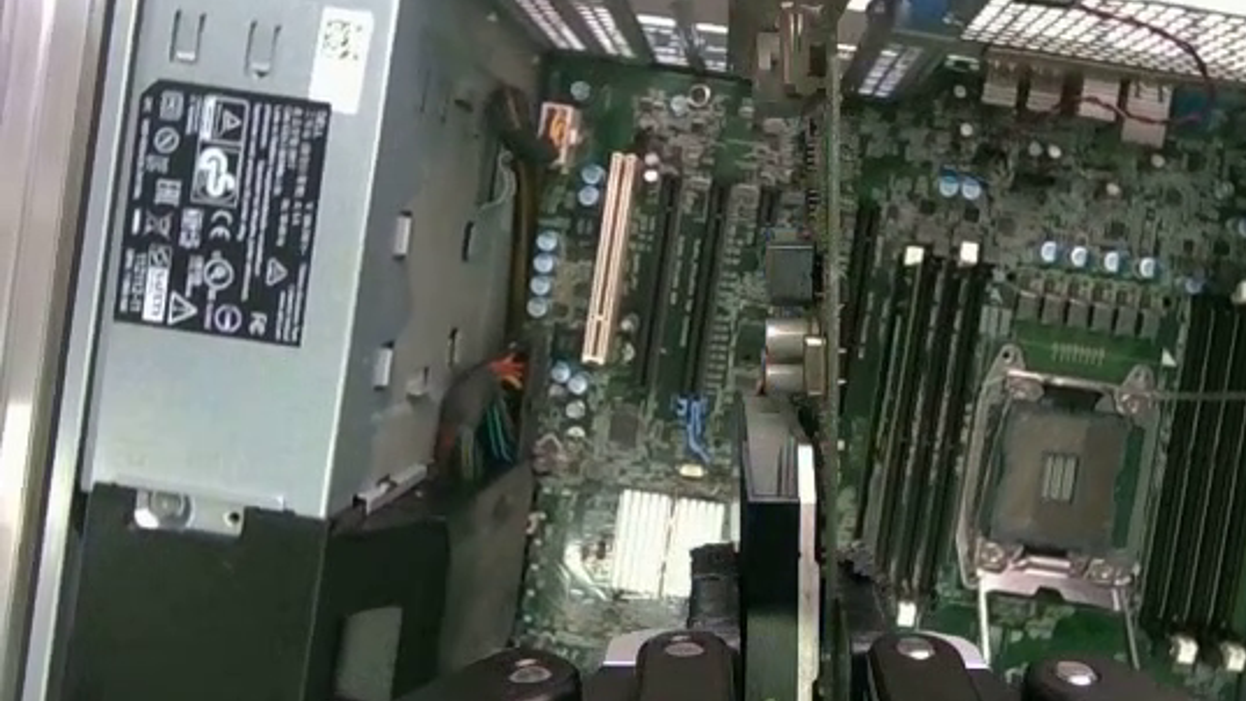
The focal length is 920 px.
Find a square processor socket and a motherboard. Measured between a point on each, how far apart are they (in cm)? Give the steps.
Square processor socket: pixel (1059, 451), depth ≈ 38.0 cm
Motherboard: pixel (1070, 307), depth ≈ 37.7 cm
Gap in the image plane ≈ 6.0 cm
Depth gap = 38.0 − 37.7 = 0.3 cm
Straight-line distance = √(gap in the image plane² + depth gap²) = √(6.0² + 0.3²) = 6.0 cm
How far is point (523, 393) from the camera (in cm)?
36.1
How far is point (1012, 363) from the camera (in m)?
0.380
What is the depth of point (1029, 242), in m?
0.380
